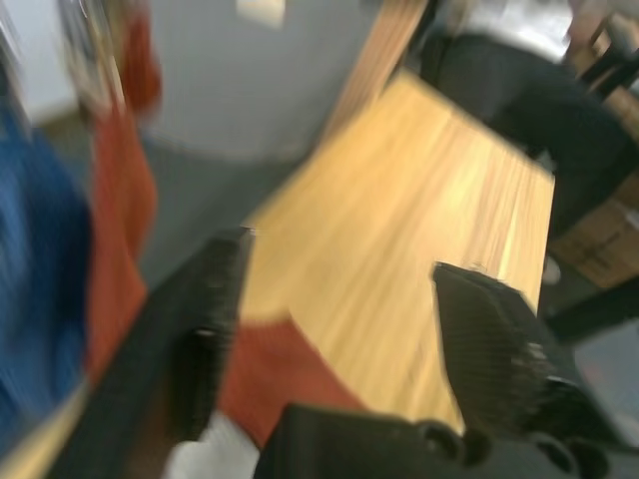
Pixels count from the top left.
In terms of depth, which comes first from the camera: the surface at (x=535, y=195) or the surface at (x=190, y=396)?
The surface at (x=190, y=396)
What distance separates the surface at (x=154, y=362) from the camera?
0.064 m
Does the surface at (x=484, y=314) sit beyond the 0.04 m mark from the camera? Reply YES or NO.
YES
Can you measure the surface at (x=193, y=341) to the surface at (x=154, y=362)?
0.007 m
Tell me how far into the scene the surface at (x=529, y=393) sits, measured from the camera.
0.067 m
camera to the surface at (x=193, y=341) distance pls
0.067 m
